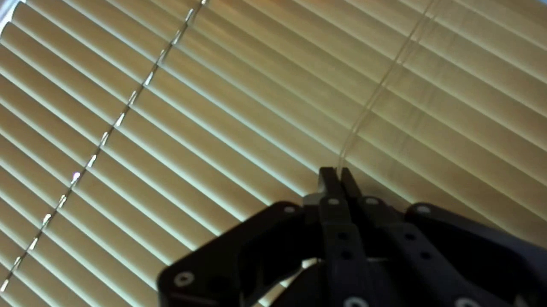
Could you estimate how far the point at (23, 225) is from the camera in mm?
238 mm
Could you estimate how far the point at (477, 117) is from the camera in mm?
212 mm
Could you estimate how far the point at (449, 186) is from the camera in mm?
209 mm
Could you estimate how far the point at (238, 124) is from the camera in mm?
227 mm
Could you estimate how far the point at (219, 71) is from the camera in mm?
232 mm
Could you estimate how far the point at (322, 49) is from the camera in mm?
226 mm
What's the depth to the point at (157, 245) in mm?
227 mm
